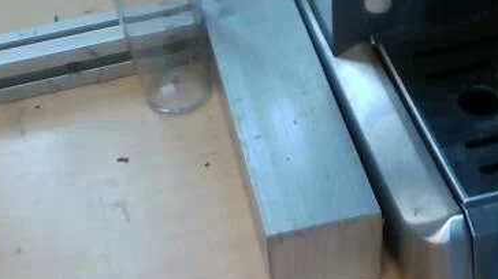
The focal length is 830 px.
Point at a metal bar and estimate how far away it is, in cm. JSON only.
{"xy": [318, 212], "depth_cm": 35.5}
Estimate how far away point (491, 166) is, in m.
0.356
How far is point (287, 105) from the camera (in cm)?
40.1
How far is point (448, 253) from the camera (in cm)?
34.3
